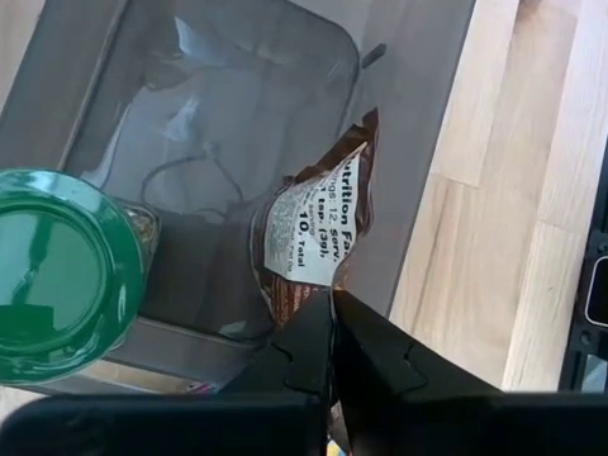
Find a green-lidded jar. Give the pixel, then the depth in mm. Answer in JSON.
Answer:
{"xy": [18, 274], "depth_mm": 79}

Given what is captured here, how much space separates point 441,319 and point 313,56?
0.537 ft

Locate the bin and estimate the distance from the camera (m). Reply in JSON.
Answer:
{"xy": [195, 114], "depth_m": 0.200}

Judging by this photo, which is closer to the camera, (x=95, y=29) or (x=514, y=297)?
(x=95, y=29)

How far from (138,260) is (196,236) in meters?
0.110

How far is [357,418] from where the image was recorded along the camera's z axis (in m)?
0.078

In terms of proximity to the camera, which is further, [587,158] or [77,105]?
[587,158]

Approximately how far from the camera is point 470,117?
24.9 centimetres

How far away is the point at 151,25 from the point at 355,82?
0.106 meters

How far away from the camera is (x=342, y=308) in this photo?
9.2cm

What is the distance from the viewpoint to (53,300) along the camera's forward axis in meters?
0.080

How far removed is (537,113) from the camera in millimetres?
265

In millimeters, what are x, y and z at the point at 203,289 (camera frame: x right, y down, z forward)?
(-49, 30, 199)

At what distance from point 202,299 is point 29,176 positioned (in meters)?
0.126

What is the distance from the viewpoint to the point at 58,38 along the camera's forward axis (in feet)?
0.597

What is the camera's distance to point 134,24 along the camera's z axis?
0.631ft

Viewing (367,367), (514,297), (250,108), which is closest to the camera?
(367,367)

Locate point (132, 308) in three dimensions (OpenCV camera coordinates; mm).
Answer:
(-37, 18, 88)

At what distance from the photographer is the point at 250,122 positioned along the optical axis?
8.20 inches
